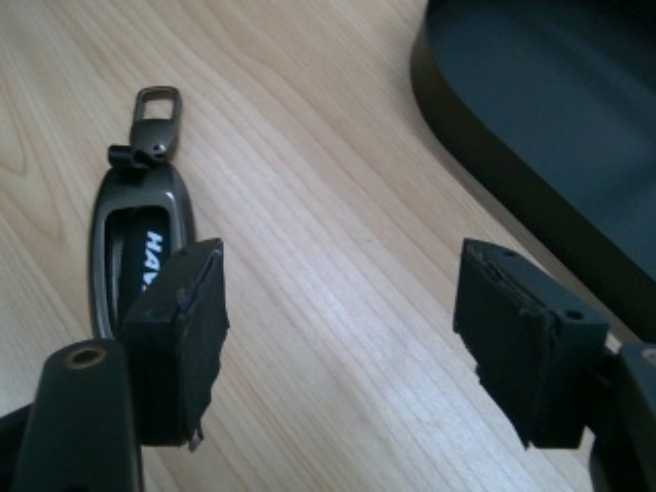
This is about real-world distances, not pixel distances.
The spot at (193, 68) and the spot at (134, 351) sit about 0.193 metres from each other.
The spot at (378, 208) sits 0.202 metres from the camera.
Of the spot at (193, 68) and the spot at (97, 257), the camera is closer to the spot at (97, 257).
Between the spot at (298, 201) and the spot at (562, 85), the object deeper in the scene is the spot at (562, 85).
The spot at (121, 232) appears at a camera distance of 0.173 metres.
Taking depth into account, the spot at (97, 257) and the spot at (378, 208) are 0.118 metres apart.
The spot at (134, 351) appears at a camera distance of 0.067 metres.
